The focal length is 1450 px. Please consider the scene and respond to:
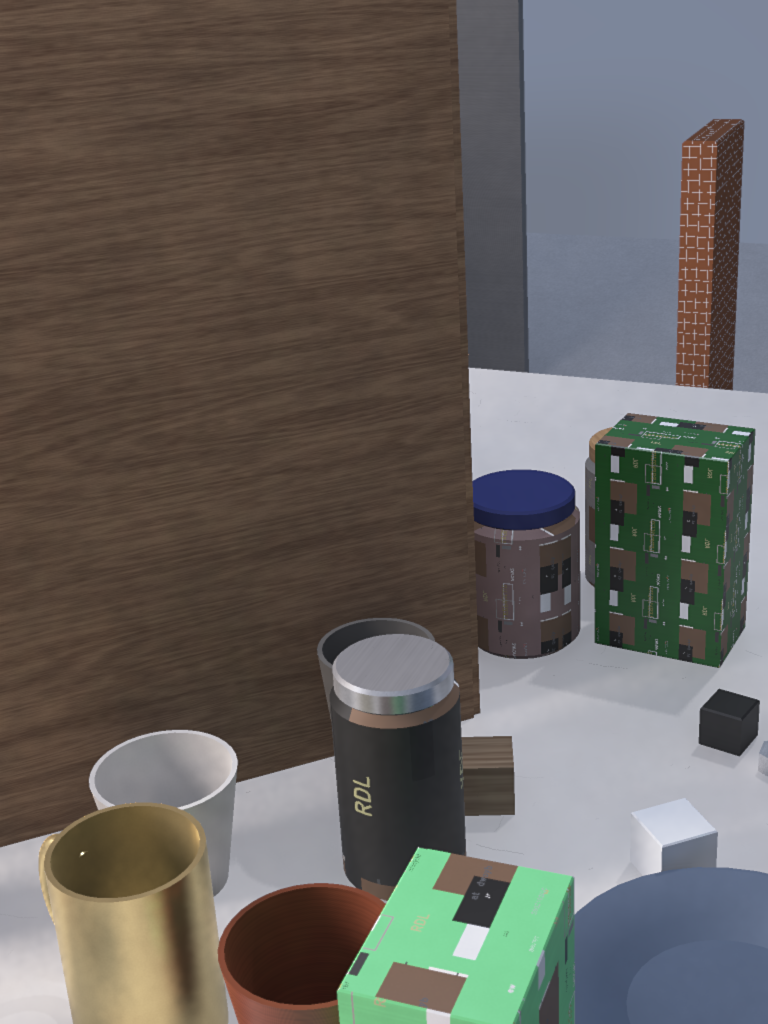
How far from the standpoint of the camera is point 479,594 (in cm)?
106.3

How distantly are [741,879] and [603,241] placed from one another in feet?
15.375

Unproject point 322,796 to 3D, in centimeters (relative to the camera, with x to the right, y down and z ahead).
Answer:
(-3.9, 18.2, 93.0)

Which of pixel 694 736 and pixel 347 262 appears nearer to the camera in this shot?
pixel 347 262

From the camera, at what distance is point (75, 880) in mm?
735

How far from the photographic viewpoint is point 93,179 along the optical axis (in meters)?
0.775

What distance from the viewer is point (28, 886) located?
863mm

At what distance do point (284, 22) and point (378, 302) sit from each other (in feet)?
0.554

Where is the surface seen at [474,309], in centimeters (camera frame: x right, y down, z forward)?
(23.9, -53.6, 384.4)

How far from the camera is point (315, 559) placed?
912mm

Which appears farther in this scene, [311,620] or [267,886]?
[311,620]

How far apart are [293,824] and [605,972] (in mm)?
231

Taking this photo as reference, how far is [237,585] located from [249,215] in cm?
22.8

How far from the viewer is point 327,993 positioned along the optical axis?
72.5 centimetres

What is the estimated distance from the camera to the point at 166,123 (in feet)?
2.556

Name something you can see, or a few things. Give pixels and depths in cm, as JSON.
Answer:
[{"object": "cube", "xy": [729, 722], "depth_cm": 93.8}]

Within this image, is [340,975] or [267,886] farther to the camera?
[267,886]

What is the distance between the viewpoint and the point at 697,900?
798mm
